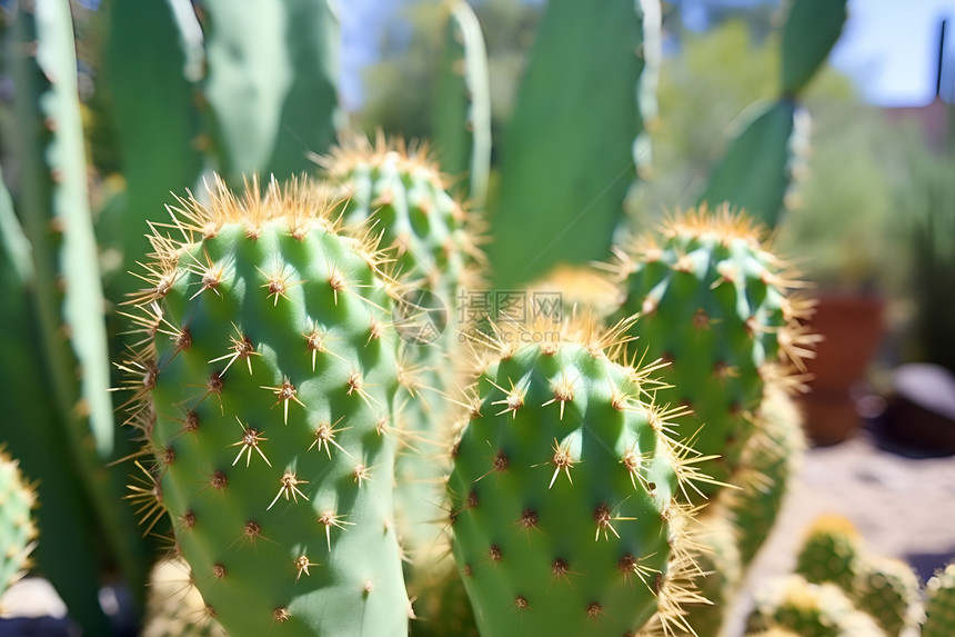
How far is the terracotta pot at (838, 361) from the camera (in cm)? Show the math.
Edges: (849, 294), (832, 445)
Actual size ≈ 24.9 cm
Size in the image = √((849 − 832)² + (445 − 294)²) = 152 px
Focal length ≈ 1190 px
Distance = focal length × actual size / size in the image = 1190 × 24.9 / 152 = 194.9 cm
